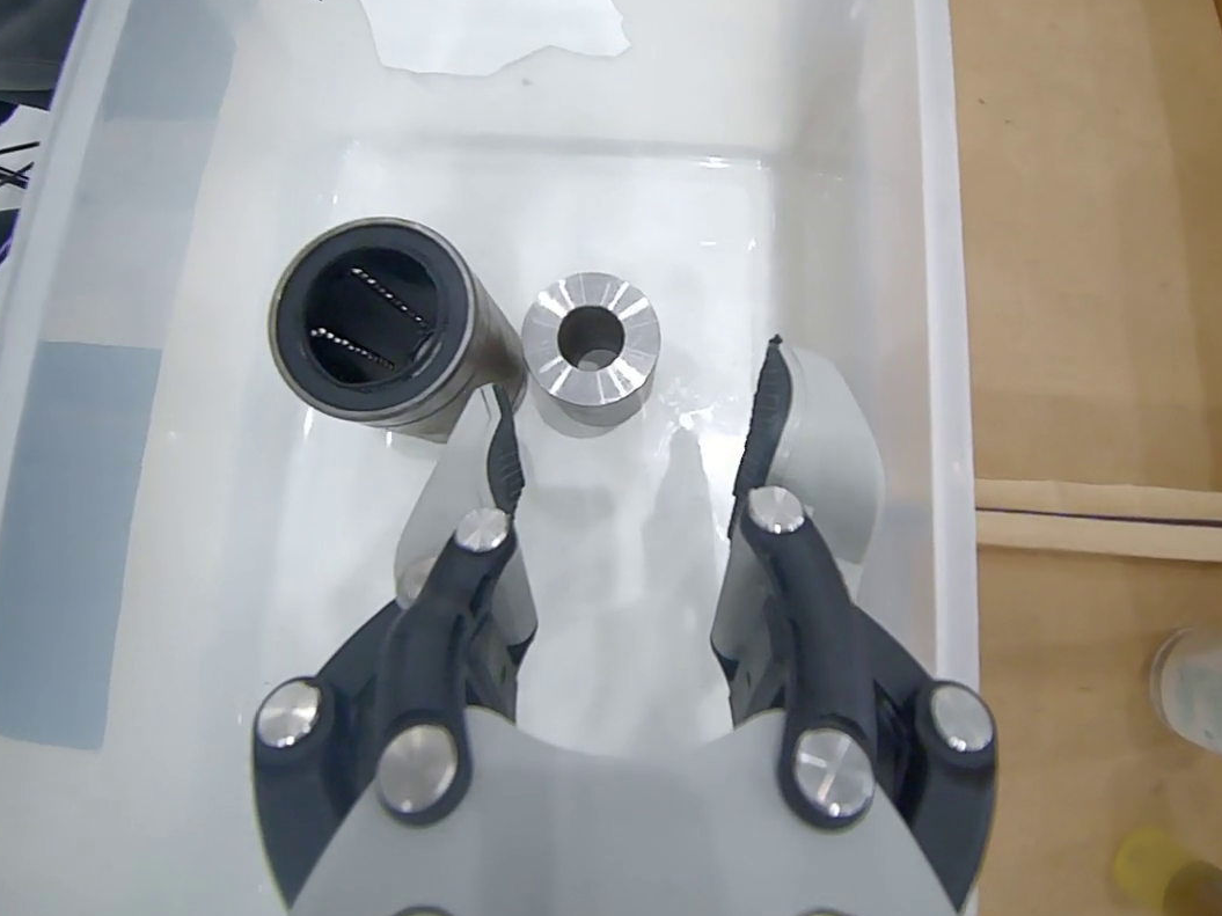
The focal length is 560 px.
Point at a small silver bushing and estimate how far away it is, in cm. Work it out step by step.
Location: (590, 336)
Endpoints: (569, 415), (609, 274)
Size in the image = √((609 - 569)² + (415 - 274)²) = 147 px
True size ≈ 4.1 cm
Depth = focal length × true size / size in the image = 560 × 4.1 / 147 = 15.6 cm
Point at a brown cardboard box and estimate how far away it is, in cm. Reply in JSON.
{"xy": [1182, 56], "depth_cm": 22.7}
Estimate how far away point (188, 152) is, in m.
0.14
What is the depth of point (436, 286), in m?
0.14
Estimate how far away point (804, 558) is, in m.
0.08
